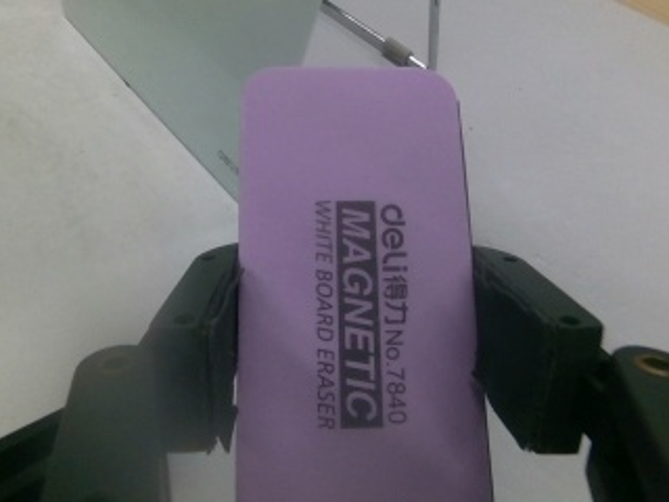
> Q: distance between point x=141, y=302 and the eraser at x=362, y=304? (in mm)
124
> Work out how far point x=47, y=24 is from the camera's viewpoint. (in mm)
280
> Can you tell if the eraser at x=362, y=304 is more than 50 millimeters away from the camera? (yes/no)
Yes.
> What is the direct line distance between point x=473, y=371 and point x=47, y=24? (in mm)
331
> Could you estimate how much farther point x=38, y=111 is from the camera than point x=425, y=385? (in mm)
148
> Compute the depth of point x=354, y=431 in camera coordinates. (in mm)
87
